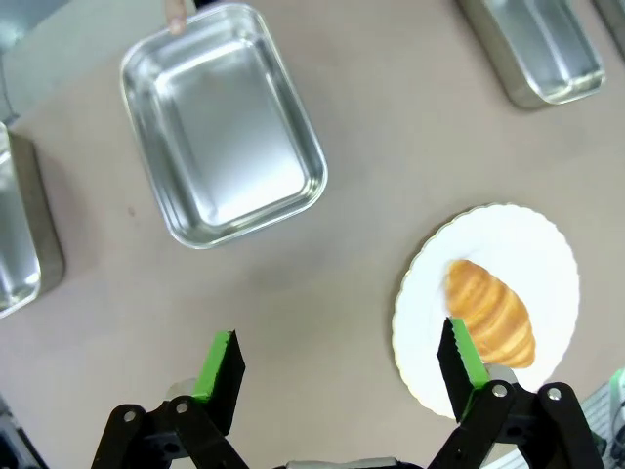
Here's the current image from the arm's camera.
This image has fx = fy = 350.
Depth estimate for pixel (474,26), please.
A) 479 mm
B) 294 mm

B

distance camera pixel (343,130)
A) 307 mm
B) 499 mm

A

How far from the camera would you say pixel (602,376) is?
A) 505 mm
B) 341 mm

B

What distance is there between pixel (505,350) and pixel (273,281)?
A) 28 mm
B) 112 mm
C) 224 mm
D) 56 mm

C

What depth would a depth sensor at the camera report for pixel (273,281)?
A) 1270 mm
B) 797 mm
C) 313 mm
D) 500 mm

C

Pixel (610,240): less than 200 mm from camera?
A) No
B) Yes

A

In this image, is pixel (505,350) over 100 mm away from the camera?
A) No
B) Yes

B

How far away does pixel (443,78) sit from the point where this was shot?
A) 306 mm
B) 483 mm
C) 194 mm

A

